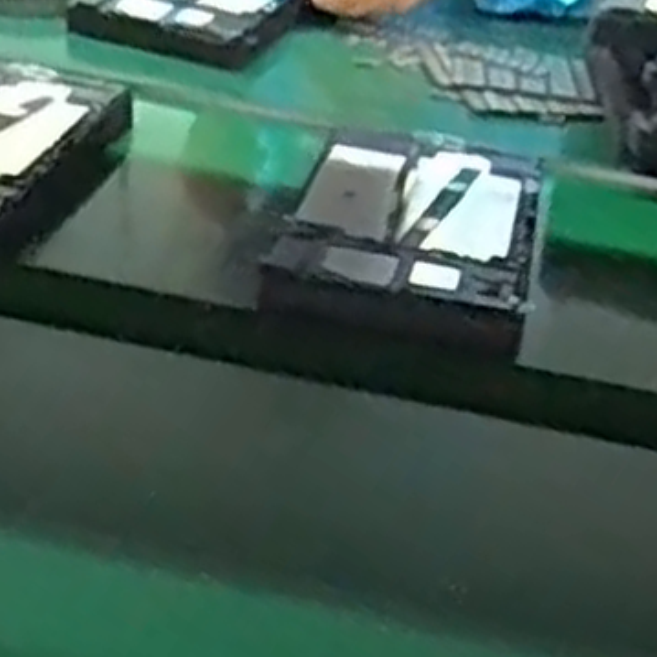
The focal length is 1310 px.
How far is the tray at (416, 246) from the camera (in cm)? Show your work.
Endpoints: (264, 252), (528, 305)
Physical span ≈ 17.8 cm
Span in pixels = √((528 - 264)² + (305 - 252)²) = 269 px
Depth = focal length · physical span / span in pixels = 1310 · 17.8 / 269 = 86.7 cm
